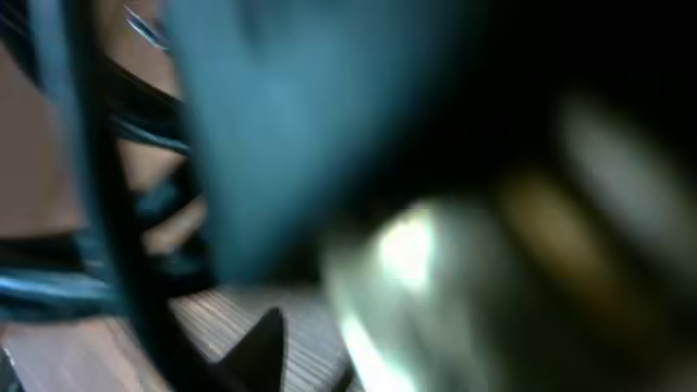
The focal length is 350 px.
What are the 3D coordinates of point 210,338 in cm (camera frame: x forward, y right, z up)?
(33.9, -12.9, -13.8)

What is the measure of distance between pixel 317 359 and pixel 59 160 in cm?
76.9

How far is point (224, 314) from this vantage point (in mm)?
335

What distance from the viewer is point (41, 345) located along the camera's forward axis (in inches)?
22.44

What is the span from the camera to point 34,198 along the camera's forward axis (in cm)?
70.9

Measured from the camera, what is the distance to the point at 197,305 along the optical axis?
0.361 meters

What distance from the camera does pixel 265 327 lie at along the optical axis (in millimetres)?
80

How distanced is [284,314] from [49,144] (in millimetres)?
728

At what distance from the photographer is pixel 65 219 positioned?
641mm

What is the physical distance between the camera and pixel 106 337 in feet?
1.492

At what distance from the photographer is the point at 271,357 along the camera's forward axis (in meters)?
0.077

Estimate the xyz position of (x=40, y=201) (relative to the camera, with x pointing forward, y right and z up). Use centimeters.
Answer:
(71.8, -62.5, -1.3)

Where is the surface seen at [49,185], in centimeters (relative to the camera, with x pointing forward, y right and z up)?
(72.6, -61.3, 2.0)

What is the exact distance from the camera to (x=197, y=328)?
0.354m
